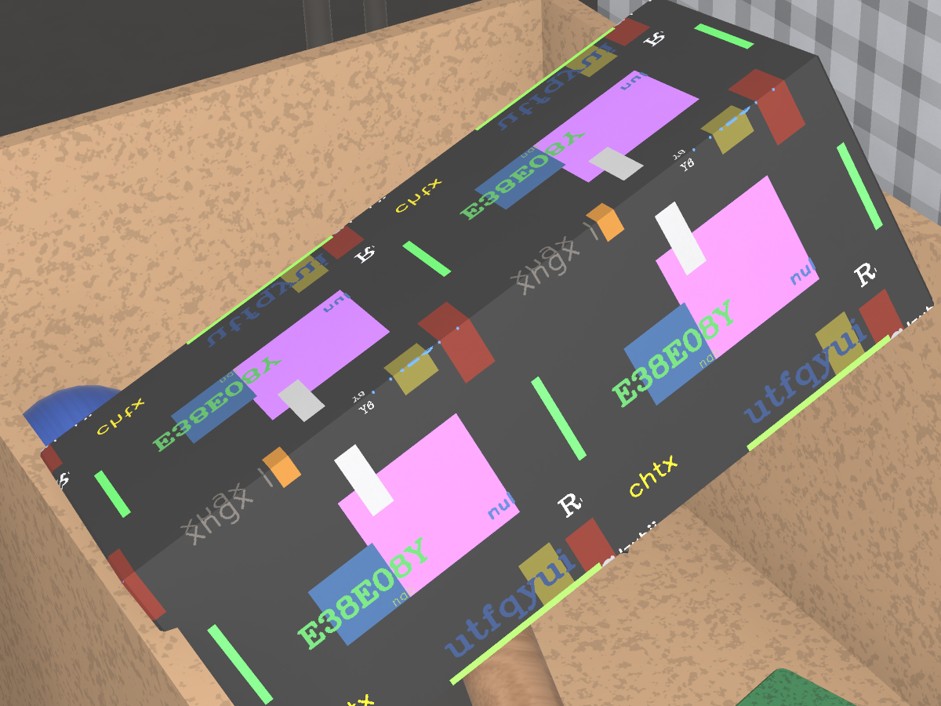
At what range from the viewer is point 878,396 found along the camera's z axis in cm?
63.2

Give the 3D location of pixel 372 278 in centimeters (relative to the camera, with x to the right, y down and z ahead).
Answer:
(-2.4, -1.8, 50.5)

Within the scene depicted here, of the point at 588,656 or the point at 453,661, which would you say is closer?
the point at 453,661

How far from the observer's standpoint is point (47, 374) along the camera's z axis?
2.309 feet

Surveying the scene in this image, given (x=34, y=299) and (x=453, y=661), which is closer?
(x=453, y=661)

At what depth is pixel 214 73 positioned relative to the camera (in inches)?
108.80

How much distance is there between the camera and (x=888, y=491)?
2.112 feet

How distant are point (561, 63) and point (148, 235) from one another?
0.16 m

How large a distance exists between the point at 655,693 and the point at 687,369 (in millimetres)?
212

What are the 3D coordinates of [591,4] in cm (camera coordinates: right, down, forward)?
(16.7, -48.0, 289.5)

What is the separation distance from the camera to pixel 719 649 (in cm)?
69.7

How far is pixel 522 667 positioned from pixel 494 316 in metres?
0.16

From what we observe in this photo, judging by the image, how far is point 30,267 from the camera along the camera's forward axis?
2.234ft

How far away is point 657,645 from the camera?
2.298 ft

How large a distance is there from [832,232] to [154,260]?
0.915 ft

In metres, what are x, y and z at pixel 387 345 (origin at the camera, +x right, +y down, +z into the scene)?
(-0.019, -0.002, 0.477)

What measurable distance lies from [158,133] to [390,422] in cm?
24.5

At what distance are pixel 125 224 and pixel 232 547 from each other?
25.2 cm

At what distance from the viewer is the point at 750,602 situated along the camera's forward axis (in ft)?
2.35

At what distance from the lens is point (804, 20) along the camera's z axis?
0.99 metres
